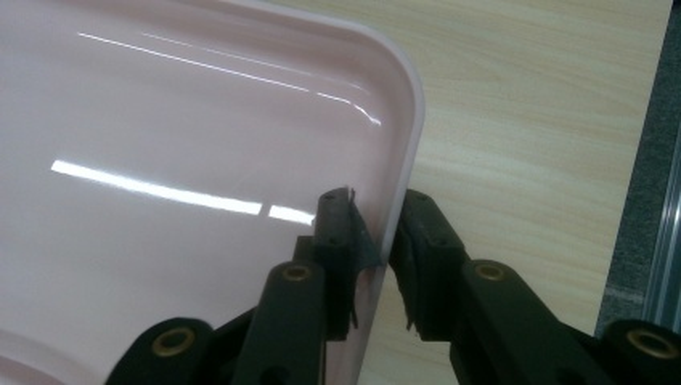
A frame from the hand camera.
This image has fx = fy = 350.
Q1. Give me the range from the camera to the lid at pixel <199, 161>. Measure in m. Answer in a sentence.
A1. The lid at pixel <199, 161> has a depth from the camera of 0.159m.

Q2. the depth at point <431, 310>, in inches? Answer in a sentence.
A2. The estimated depth of point <431, 310> from the camera is 2.9in.

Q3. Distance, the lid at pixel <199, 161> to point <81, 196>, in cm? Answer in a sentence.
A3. The estimated distance from point <81, 196> to the lid at pixel <199, 161> is 5.6cm.

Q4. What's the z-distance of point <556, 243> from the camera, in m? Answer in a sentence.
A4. Looking through the camera, point <556, 243> is about 0.194m away.

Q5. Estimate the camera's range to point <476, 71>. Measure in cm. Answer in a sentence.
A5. The camera sees point <476, 71> at a depth of 19.9cm.

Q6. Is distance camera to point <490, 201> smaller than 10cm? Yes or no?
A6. No

